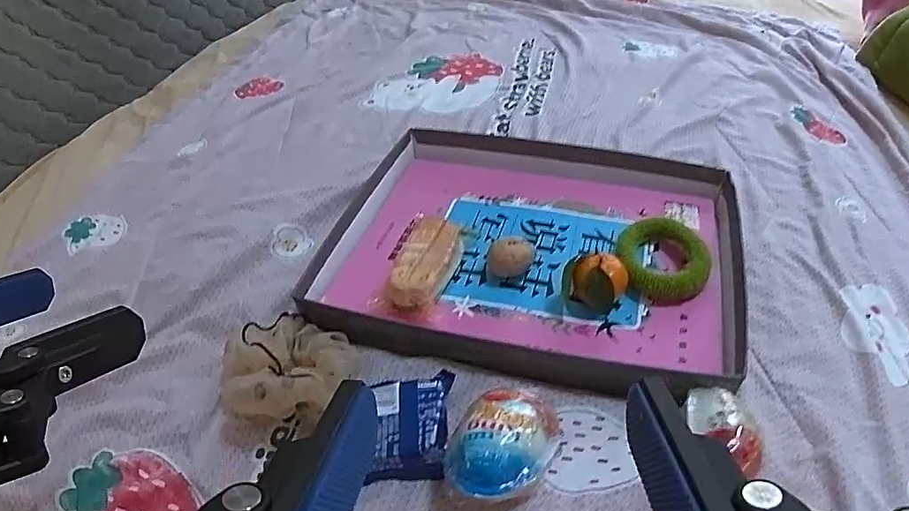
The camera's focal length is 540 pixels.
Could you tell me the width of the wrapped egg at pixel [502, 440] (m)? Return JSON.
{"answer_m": 0.046}
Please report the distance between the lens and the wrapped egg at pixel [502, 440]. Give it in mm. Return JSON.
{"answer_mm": 244}
